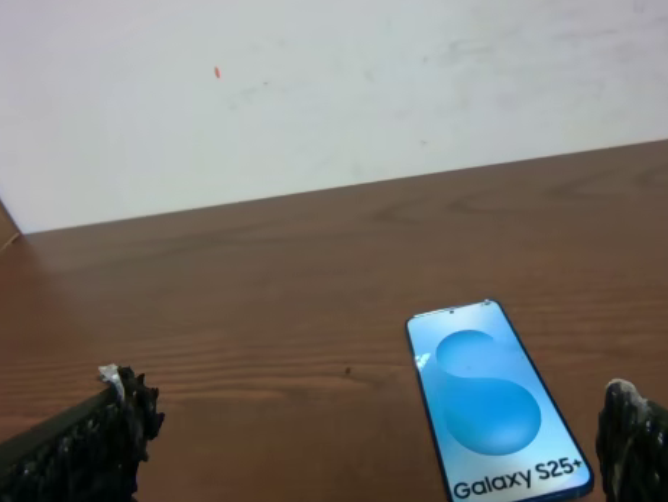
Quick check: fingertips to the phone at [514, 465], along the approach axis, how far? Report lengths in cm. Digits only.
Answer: 10.4
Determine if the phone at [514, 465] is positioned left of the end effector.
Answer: no
